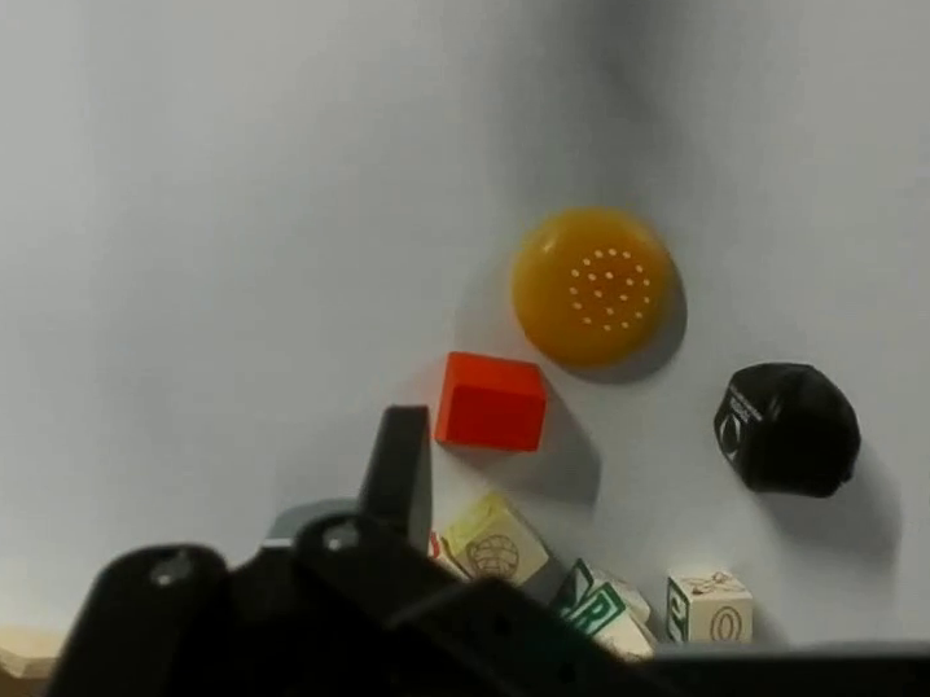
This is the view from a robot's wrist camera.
Q: Distance between the red block at (495, 399) and the small cube at (707, 600) please
Tell me briefly.
A: Best guess: 5.4 inches.
Q: what depth is the red block at
Tell me briefly.
A: I'd say 15.0 inches.
Q: What's the red block's width? Tell me briefly.
A: 1.6 inches or so.
